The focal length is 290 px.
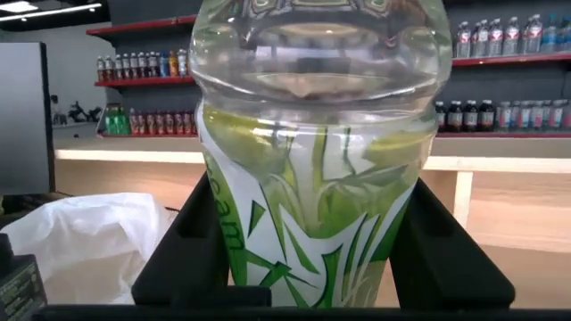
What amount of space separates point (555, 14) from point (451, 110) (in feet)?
2.072

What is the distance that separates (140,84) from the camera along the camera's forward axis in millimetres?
2108

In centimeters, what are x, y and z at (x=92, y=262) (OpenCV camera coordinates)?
(-27.8, 14.7, 42.4)

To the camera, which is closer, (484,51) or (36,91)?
(36,91)

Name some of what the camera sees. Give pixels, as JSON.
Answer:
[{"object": "bottle", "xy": [312, 178]}]

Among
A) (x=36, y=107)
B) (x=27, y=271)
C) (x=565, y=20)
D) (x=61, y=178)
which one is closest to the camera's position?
(x=27, y=271)

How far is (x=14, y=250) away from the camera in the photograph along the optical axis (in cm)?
37.0

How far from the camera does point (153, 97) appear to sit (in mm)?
2183

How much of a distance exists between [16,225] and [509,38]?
2.025m

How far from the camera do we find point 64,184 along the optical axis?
0.735 meters

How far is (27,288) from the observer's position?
0.323 metres

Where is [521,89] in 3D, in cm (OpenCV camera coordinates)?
(138.0, -42.0, 166.8)

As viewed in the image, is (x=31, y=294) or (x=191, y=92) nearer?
(x=31, y=294)

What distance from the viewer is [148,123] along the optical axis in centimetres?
204.5

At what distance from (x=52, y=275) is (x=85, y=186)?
370 mm

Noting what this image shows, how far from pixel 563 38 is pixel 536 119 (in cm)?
40.2

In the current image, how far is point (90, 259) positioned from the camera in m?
0.424

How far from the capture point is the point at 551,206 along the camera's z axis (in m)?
0.427
